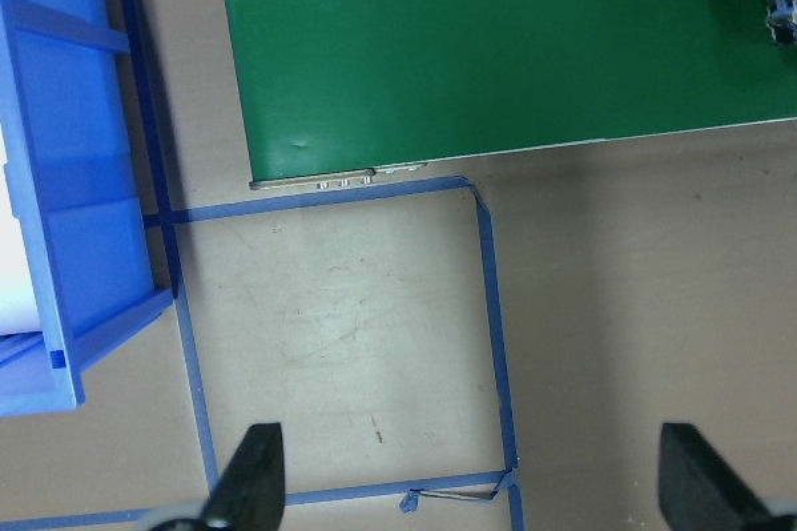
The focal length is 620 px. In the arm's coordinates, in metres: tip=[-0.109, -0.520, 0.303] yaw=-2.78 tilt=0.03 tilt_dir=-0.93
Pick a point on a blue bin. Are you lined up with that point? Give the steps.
Blue bin: at (87, 290)
Going straight down, the gripper lands at: (452, 254)
Error right in the image ≈ -0.227 m
Error up in the image ≈ -0.003 m
Image right, in the arm's axes = (cos(yaw), sin(yaw)) = (cos(-2.78), sin(-2.78)) = (-0.935, -0.354)
Image up, in the arm's axes = (-sin(yaw), cos(yaw)) = (0.354, -0.935)
Move = error right * image right + error up * image up = -0.227 * (-0.935, -0.354) + (-0.003) * (0.354, -0.935) = (0.211, 0.083) m
Target = tip + move = (-0.109, -0.520) + (0.211, 0.083) = (0.102, -0.437) m
Length of the move = sqrt(0.211^2 + 0.083^2) = 0.227 m
Lined up (within 0.02 m)? 0.227 >= 0.02, so no
